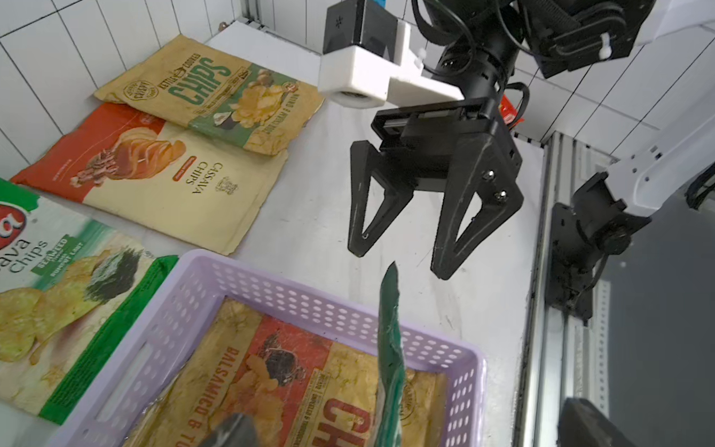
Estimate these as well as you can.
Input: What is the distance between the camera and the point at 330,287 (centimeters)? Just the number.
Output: 48
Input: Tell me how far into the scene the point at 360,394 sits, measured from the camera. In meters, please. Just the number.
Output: 0.40
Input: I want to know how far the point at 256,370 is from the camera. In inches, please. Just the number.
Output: 16
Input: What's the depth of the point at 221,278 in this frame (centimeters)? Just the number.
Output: 40
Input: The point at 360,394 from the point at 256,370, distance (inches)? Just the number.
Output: 5
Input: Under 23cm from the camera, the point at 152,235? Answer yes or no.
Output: no
